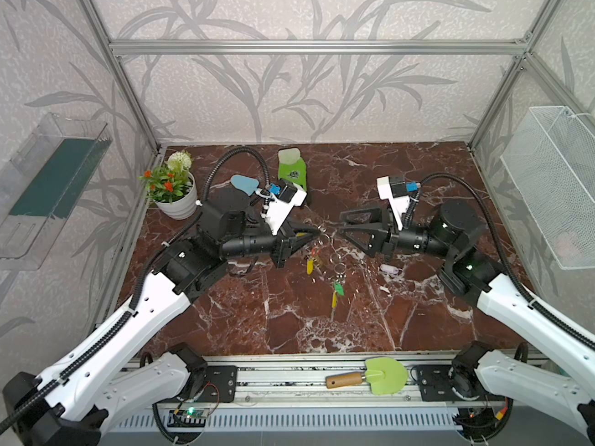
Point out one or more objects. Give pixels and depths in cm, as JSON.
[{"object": "green toy shovel wooden handle", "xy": [386, 376], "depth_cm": 75.3}, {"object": "white wire mesh basket", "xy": [585, 210], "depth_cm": 64.6}, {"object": "green lit circuit board", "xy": [183, 413], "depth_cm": 71.7}]
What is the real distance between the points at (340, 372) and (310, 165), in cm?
63.3
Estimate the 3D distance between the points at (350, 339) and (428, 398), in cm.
19.9
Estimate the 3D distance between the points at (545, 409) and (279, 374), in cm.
50.7
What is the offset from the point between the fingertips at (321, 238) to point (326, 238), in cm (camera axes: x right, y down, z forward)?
1.1, 0.2, 0.9
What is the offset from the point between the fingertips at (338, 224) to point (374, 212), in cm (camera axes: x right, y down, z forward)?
6.6, -2.2, 0.5
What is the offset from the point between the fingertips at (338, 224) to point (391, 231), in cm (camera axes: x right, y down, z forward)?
8.7, 0.6, -4.2
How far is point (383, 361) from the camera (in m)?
0.785
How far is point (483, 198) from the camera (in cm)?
108.4
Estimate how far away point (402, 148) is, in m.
1.229
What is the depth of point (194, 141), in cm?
126.2
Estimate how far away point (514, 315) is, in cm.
48.9
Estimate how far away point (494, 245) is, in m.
0.553
